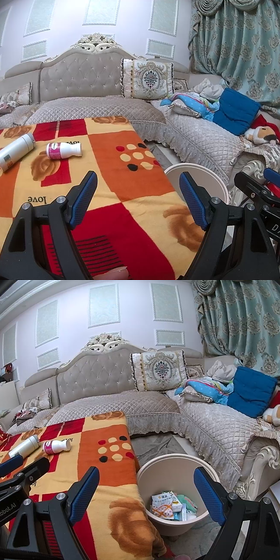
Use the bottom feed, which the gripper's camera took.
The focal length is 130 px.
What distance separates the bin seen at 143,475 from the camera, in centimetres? ~40.8 centimetres
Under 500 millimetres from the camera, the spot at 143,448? no
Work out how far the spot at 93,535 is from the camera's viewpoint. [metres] ~0.164 metres
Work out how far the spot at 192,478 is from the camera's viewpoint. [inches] ~17.7 inches
